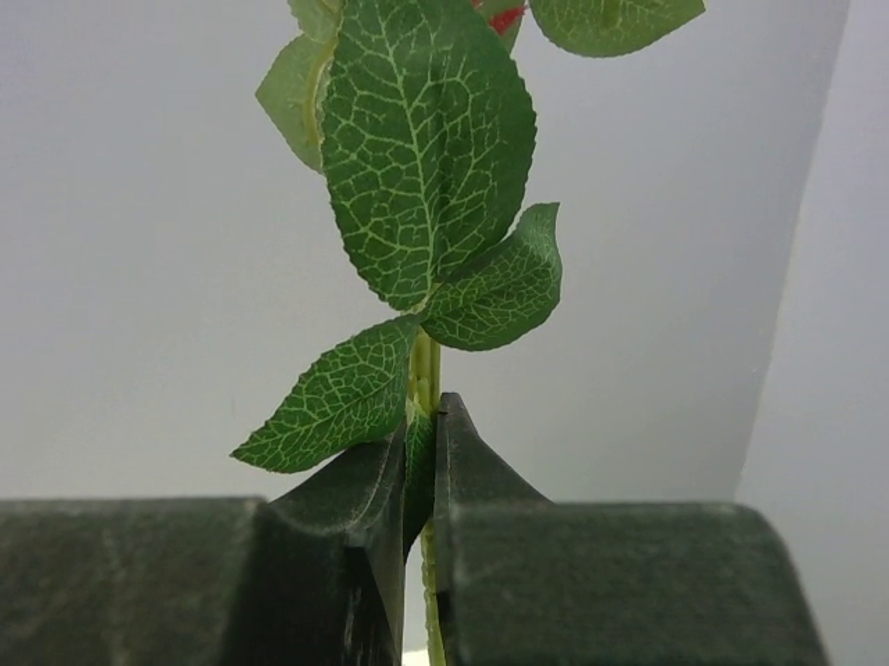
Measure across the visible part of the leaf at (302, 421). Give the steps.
Real span ≈ 3.4 cm
Opposite edges: (236, 457), (408, 365)
Span in pixels = √((408 - 236)² + (457 - 365)²) = 195 px
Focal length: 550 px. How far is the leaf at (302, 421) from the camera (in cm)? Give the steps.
Distance from the camera = focal length × real span / span in pixels = 550 × 3.4 / 195 = 9.6 cm
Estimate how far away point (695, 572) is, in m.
0.03
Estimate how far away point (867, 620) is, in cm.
46.5
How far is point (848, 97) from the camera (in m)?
0.46
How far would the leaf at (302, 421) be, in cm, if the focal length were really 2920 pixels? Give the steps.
Distance from the camera = focal length × real span / span in pixels = 2920 × 3.4 / 195 = 50.9 cm
